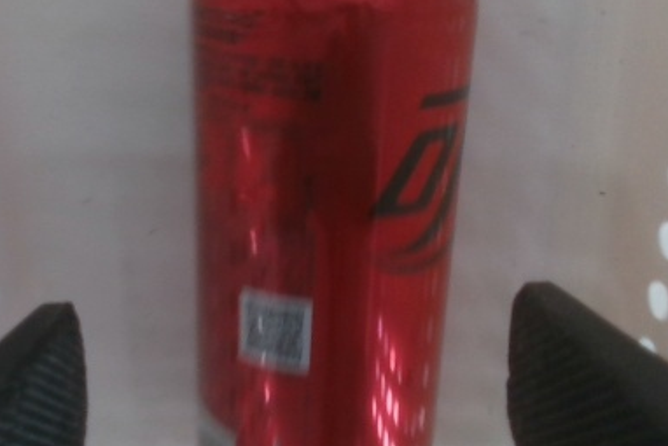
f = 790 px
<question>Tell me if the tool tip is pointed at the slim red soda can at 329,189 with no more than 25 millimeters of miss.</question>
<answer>Yes</answer>
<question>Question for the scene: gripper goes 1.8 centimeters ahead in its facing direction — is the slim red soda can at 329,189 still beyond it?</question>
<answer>Yes</answer>
